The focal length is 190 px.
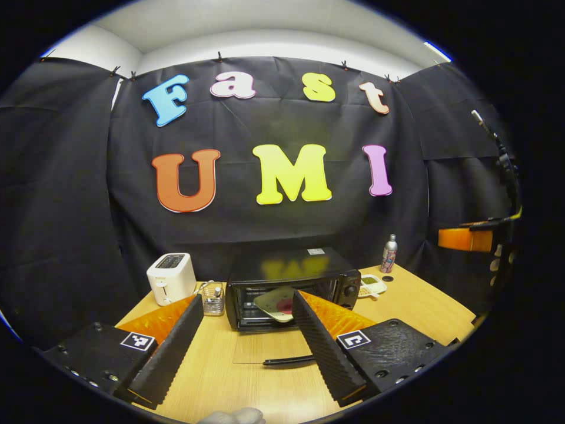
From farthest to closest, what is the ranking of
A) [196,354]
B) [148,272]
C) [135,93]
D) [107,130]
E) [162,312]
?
[135,93] > [107,130] > [148,272] > [196,354] > [162,312]

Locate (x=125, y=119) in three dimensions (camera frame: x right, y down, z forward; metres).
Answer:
(-0.727, -0.532, 0.558)

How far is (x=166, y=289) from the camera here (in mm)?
437

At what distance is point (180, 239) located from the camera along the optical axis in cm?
69.8

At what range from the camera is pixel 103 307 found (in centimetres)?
40.5

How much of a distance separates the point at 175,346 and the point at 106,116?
1031mm

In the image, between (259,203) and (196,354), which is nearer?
(196,354)

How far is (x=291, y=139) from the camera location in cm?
78.5

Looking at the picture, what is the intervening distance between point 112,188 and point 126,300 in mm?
607

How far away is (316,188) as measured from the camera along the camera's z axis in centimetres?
81.7

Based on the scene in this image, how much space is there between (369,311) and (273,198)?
2.004 ft

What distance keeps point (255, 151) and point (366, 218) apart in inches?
24.63

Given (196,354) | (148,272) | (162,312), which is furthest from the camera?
(148,272)

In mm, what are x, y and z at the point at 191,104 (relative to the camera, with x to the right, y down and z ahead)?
(-399, -588, 676)

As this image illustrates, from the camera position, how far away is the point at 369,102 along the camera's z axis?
80.9 cm

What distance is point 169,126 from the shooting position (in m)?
0.669

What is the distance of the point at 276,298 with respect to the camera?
1.592ft

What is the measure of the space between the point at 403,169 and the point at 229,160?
0.914m

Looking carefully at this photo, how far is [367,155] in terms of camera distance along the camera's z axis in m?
0.846

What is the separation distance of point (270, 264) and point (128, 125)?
936 millimetres

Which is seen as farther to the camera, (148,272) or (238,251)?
(238,251)

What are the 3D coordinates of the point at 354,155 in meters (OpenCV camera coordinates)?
(0.361, -0.308, 0.844)
